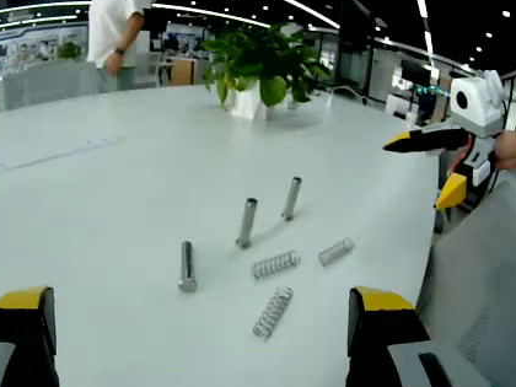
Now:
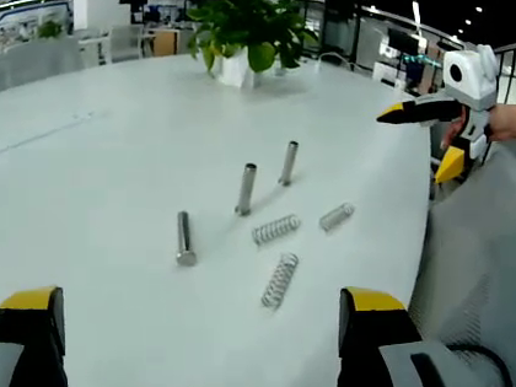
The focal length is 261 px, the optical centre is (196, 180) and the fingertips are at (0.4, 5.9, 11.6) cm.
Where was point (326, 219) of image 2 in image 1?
[325, 254]
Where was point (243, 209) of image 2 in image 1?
[244, 242]
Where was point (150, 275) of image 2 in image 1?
[151, 299]
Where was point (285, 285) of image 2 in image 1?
[277, 316]
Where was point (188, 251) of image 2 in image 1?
[190, 279]
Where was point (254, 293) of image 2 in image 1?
[248, 323]
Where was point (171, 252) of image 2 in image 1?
[173, 279]
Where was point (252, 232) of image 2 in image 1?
[251, 267]
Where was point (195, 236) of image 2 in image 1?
[197, 265]
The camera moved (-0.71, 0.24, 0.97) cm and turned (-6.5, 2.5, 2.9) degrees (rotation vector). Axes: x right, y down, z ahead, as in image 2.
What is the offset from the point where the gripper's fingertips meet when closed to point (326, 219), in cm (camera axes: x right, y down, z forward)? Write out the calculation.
Same point in image 1: (325, 254)
Lens distortion: too large to triangulate
Depth by eye ≈ 24.9 cm
Right of the camera ≈ 13.7 cm
Down from the camera ≈ 4.1 cm
From the fingertips = (right, down, depth) - fingertips = (13.7, 4.1, 24.9) - (0.4, 5.9, 11.6) = (13.3, -1.8, 13.3) cm
Between the fingers? no
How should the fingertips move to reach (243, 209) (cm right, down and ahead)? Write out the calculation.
Same point in image 1: (244, 242)
Lens distortion: small
Without the rotation = (244, 242) rotated by (6.5, -2.5, -2.9) degrees = (234, 209)
Parallax in x = 234 - 243 = -9 px, too small to triangulate
Depth by eye ≈ 26.5 cm
Right of the camera = (x - centre x) · depth / focal length = (243 - 196) · 26.5 / 261 = 4.8 cm
Down from the camera = (y - centre y) · depth / focal length = (209 - 180) · 26.5 / 261 = 2.9 cm
From the fingertips = (right, down, depth) - fingertips = (4.8, 2.9, 26.5) - (0.4, 5.9, 11.6) = (4.4, -3.0, 14.9) cm
Between the fingers? no
